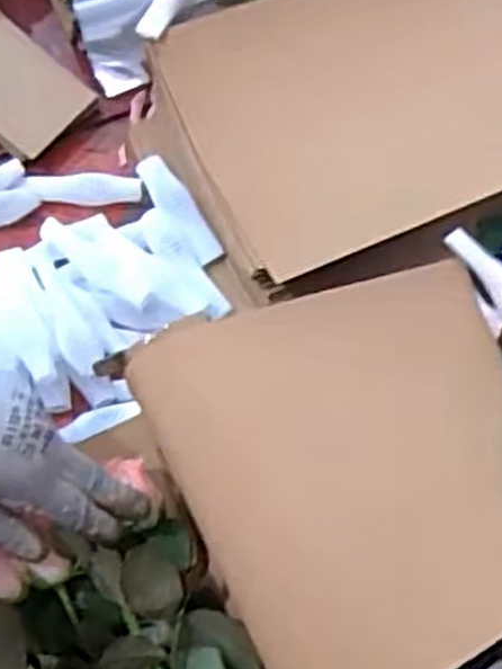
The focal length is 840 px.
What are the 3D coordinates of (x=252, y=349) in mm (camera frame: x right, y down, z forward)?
(0, 8, 462)

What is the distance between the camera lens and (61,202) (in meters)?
0.68

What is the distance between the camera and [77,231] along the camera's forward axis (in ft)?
2.12

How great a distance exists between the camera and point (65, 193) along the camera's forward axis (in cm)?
68.1

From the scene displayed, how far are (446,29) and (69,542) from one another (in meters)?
0.53

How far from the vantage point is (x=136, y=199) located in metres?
0.68

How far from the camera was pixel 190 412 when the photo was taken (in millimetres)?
450

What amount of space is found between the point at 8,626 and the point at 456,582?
0.813 ft

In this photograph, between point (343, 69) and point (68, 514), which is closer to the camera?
point (68, 514)

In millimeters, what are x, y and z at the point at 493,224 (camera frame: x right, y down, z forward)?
(185, -84, 666)

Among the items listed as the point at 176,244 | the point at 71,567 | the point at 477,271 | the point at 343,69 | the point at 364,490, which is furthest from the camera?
the point at 343,69

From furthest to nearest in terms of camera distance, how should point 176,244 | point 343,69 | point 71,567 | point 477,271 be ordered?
point 343,69 > point 176,244 > point 477,271 > point 71,567

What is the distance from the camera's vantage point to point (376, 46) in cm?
73.5

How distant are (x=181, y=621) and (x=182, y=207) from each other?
31.8cm

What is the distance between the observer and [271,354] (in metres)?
0.46

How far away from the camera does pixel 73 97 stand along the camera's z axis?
691mm

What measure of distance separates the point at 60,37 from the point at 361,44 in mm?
266

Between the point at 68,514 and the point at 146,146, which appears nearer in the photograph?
the point at 68,514

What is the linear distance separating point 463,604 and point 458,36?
1.651 ft

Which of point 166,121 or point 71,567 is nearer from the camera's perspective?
point 71,567

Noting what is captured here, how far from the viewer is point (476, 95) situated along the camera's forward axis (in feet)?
2.50

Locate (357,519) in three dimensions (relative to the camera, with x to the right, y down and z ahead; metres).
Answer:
(0.054, 0.095, 0.438)

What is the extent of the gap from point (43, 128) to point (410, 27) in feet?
1.05
